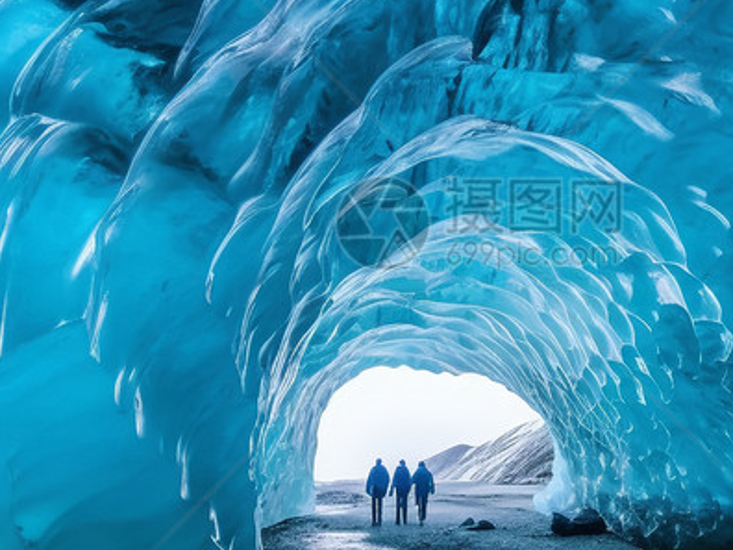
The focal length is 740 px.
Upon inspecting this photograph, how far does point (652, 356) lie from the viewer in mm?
6996

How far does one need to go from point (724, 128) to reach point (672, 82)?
48 centimetres

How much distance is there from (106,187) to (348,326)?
8495mm

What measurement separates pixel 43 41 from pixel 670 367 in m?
5.84

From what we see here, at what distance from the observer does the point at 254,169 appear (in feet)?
13.1

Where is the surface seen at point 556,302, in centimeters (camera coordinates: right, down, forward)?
(234, 33, 878)

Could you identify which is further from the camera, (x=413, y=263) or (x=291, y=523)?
(x=291, y=523)

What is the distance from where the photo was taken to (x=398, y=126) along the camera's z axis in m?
4.87

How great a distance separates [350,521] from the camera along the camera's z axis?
13387 millimetres

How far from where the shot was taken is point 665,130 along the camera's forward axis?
4.63 m

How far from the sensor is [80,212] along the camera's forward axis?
3547 millimetres

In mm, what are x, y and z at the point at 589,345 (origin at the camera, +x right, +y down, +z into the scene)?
(2699, 841, 8606)

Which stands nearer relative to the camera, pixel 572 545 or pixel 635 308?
pixel 635 308

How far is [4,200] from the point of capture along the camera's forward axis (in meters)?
3.15

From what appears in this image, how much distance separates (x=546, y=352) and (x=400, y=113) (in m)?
6.59

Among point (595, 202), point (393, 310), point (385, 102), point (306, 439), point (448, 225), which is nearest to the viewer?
point (385, 102)

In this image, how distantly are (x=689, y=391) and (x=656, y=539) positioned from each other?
2.42 metres

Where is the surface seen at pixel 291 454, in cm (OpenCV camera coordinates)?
(-122, 313, 1359)

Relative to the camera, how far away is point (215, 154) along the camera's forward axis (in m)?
3.71

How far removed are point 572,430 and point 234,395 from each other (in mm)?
7765

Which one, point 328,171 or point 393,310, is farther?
point 393,310

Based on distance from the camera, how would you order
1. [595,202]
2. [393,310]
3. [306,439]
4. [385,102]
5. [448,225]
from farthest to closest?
[306,439]
[393,310]
[448,225]
[595,202]
[385,102]

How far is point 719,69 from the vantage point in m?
3.80
